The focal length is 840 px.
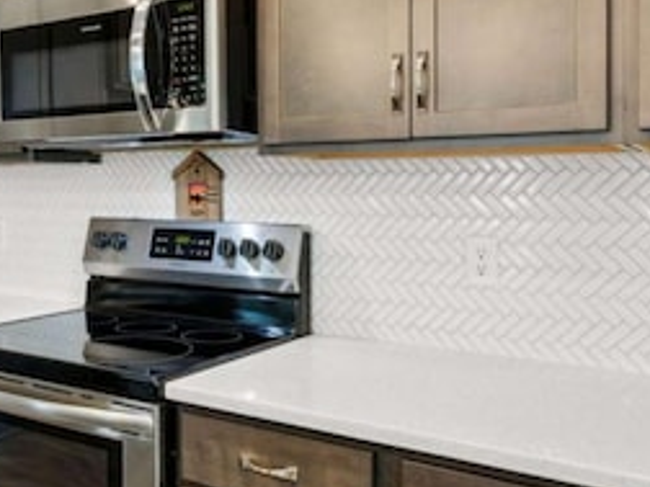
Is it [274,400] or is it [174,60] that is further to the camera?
[174,60]

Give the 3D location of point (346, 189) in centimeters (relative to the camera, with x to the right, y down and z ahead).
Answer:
(5, -14, 218)

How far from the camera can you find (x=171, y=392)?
1.68m

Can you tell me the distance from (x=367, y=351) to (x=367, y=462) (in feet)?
1.82

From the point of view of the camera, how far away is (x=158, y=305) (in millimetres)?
2340

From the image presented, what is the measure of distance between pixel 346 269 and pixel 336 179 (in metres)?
0.23

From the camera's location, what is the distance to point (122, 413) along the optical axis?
1729mm

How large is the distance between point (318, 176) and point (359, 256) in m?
0.24

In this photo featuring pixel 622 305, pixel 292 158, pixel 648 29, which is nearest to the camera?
pixel 648 29

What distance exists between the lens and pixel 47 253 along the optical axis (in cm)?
273

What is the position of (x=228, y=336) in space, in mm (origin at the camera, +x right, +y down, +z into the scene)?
(-253, 233, 2152)

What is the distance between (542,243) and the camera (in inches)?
77.1

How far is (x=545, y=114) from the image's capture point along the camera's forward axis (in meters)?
1.62

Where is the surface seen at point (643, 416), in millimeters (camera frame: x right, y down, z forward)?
(540, 292, 1578)

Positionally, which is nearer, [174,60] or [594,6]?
[594,6]

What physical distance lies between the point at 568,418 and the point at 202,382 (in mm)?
674

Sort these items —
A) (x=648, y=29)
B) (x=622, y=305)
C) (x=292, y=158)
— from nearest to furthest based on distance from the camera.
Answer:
1. (x=648, y=29)
2. (x=622, y=305)
3. (x=292, y=158)

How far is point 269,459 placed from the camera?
1.59 meters

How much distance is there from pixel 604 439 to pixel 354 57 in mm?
876

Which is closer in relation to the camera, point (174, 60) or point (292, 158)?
point (174, 60)

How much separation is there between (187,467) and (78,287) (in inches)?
45.0

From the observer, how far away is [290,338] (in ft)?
7.06

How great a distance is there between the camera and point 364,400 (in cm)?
161
